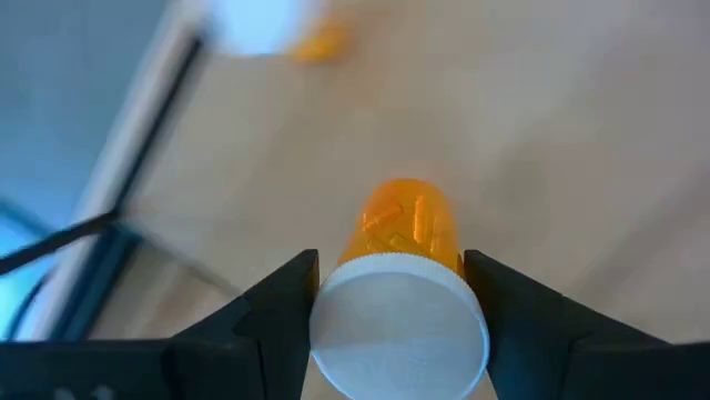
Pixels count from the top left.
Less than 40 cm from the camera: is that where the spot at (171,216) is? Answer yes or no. Yes
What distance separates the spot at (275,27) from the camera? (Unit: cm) 9.4 cm
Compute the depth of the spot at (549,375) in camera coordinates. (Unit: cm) 6.4 cm
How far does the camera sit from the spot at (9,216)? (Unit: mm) 242 mm
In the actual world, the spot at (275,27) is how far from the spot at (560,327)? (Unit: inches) 3.7 in
